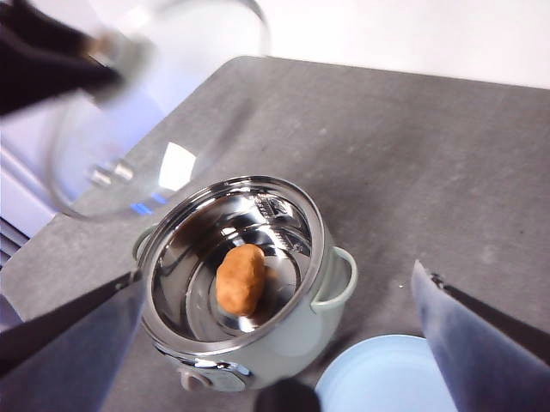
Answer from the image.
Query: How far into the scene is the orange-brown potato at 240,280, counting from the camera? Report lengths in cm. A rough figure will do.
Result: 46
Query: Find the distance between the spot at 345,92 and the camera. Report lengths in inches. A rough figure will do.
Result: 32
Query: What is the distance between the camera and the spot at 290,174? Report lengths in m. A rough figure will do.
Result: 0.70
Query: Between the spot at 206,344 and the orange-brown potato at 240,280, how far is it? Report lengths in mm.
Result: 91
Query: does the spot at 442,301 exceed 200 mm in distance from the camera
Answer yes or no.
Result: no
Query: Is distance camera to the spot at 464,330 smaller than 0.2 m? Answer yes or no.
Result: yes
